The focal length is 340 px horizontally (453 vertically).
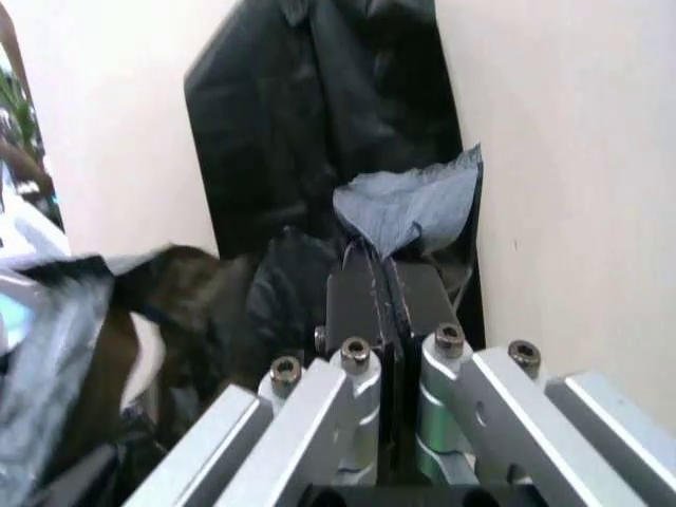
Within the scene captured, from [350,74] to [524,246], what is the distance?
25.9 centimetres

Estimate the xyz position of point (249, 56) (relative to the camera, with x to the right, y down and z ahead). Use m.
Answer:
(-0.102, -0.181, 0.414)

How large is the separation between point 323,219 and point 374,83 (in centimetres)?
13.2

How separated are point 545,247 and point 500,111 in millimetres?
133

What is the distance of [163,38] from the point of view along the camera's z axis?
53.1 cm

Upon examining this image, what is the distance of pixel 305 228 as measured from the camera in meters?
0.429

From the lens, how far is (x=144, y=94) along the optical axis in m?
0.559

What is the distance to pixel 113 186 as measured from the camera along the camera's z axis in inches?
23.97

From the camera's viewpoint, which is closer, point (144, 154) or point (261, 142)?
point (261, 142)

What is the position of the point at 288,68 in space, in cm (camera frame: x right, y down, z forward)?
(-5.3, -16.8, 40.9)

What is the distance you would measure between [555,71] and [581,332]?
0.752 ft

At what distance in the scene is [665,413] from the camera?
385 millimetres

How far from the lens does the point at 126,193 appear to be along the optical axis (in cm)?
60.3

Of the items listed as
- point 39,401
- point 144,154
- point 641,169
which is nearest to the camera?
point 39,401

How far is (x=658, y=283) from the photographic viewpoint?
0.372m

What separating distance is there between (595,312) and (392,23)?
0.343 meters

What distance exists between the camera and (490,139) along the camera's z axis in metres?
0.406

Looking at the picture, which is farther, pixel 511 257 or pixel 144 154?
pixel 144 154

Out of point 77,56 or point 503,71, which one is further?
point 77,56

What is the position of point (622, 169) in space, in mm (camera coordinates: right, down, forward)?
(317, -70, 368)

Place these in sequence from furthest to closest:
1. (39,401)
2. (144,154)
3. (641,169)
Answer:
(144,154)
(641,169)
(39,401)

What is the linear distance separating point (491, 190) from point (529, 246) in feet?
0.222

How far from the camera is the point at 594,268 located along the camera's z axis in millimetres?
390
